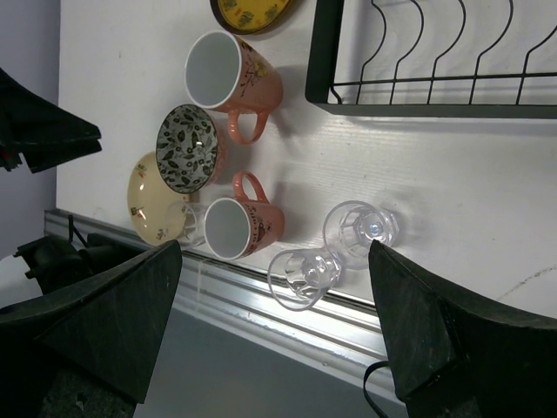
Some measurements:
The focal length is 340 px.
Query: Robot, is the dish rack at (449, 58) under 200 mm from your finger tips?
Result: Nope
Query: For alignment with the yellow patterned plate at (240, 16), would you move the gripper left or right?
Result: Left
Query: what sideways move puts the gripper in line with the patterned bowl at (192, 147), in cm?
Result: 12 cm left
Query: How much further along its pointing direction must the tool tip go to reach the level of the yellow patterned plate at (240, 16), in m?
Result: ~0.40 m
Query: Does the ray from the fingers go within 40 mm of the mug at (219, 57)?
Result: Nope
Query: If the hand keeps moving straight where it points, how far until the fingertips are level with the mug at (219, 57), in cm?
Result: ~29 cm
